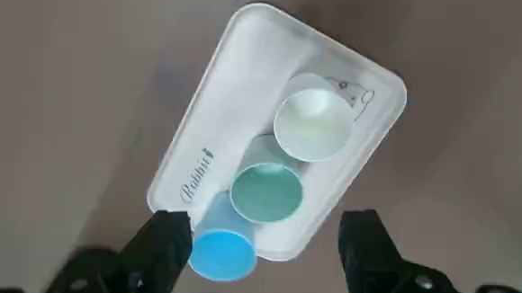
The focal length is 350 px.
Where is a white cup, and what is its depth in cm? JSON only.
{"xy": [325, 116], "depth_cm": 37.2}
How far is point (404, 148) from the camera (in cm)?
43.9
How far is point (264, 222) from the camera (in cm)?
37.5
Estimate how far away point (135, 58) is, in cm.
38.2
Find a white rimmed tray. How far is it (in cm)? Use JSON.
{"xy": [265, 47], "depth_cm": 38.1}
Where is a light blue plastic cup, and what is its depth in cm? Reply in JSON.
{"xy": [222, 257], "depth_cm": 40.6}
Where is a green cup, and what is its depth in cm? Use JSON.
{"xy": [266, 190], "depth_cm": 40.1}
